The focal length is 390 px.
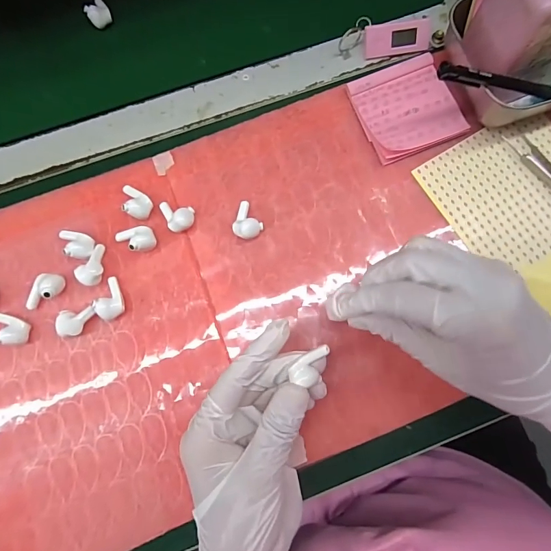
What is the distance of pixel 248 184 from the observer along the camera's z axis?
0.311m

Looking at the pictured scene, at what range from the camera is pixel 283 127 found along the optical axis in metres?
0.317

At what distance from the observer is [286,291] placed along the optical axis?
11.64 inches

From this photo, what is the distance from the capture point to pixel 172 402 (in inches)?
11.35

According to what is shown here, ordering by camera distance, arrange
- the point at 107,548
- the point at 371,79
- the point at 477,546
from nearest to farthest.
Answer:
the point at 477,546, the point at 107,548, the point at 371,79

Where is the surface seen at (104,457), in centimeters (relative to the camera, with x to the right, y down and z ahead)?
(-11.5, 12.3, 28.5)

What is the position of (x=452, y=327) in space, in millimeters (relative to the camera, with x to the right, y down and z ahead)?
(84, 24, 182)

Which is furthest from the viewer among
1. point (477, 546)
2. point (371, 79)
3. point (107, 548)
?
point (371, 79)

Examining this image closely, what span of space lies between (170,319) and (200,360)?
38mm

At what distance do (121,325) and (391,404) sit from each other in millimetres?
202

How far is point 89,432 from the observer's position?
289mm

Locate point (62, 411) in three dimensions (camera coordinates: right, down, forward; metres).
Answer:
(-0.147, 0.094, 0.293)

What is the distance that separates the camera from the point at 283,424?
0.763ft

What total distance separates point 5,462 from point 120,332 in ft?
0.363

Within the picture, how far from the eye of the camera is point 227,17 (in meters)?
0.349

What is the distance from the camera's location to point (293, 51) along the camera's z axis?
0.336 meters

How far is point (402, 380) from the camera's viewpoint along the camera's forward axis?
0.279m

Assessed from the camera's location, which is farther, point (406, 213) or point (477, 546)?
point (406, 213)

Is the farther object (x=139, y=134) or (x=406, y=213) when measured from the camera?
(x=139, y=134)

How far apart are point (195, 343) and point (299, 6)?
31.0 cm

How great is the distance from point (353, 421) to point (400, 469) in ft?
0.581

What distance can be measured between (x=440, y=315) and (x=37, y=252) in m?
0.291
